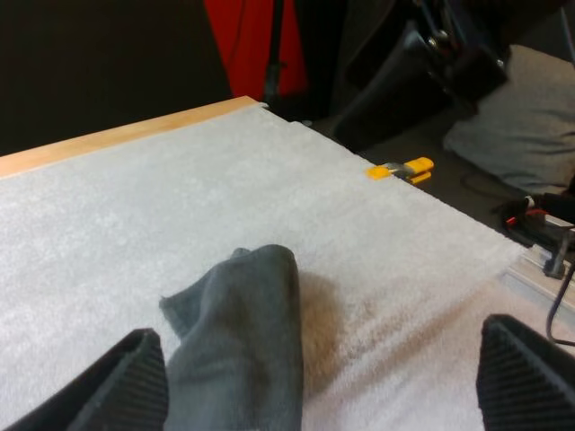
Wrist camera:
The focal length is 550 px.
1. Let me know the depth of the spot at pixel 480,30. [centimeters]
It's roughly 23.7 centimeters from the lens.
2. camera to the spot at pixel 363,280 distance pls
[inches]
Estimated at 25.2 inches.
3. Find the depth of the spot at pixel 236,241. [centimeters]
Close to 67.3 centimeters.
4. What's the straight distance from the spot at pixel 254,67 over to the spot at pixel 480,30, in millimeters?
~1379 millimeters
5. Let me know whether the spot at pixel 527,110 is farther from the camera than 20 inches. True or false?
true
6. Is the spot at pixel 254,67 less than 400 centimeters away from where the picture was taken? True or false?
true
